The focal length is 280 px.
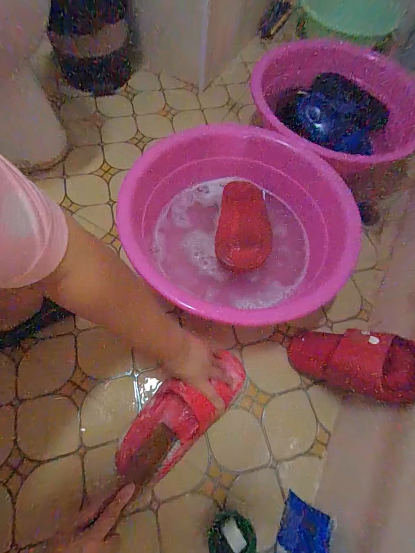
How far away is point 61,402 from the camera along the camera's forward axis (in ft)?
1.713

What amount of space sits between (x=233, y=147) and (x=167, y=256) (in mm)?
274

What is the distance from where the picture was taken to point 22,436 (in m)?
0.492

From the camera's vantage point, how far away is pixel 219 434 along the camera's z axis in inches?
20.12

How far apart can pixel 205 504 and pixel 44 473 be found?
0.269 m

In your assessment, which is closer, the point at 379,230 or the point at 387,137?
the point at 387,137

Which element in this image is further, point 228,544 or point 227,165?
point 227,165

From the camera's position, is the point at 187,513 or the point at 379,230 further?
the point at 379,230

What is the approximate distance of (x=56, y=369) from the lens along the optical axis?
0.537 m

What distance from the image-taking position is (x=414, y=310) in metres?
0.631

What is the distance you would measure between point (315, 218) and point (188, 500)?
637mm

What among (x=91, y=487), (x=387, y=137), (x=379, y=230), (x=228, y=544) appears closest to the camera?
(x=228, y=544)

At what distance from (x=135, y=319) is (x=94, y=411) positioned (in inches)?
7.01

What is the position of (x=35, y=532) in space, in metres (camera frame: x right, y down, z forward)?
(-0.258, 0.384, 0.427)

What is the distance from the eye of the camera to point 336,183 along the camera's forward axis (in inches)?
26.13

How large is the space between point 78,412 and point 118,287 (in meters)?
0.236

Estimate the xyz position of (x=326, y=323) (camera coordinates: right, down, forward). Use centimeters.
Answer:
(25.5, 10.2, 61.1)

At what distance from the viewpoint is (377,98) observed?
1.746 ft

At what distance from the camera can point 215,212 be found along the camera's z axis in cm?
63.7

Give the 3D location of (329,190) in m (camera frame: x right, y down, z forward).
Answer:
(0.290, -0.204, 0.675)

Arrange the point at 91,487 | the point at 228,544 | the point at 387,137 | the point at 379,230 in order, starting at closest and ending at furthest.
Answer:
the point at 228,544 → the point at 91,487 → the point at 387,137 → the point at 379,230

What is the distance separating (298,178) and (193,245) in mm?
295

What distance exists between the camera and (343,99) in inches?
21.40
